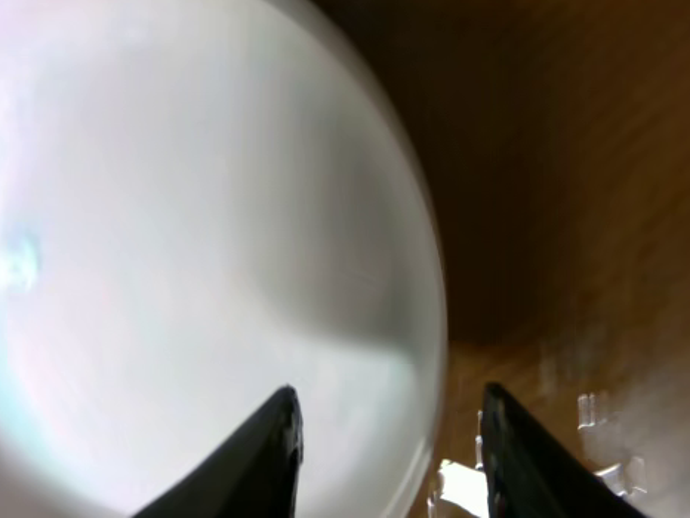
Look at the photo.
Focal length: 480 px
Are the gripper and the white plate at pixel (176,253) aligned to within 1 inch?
Nope
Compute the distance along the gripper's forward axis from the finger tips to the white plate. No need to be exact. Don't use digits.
Two inches
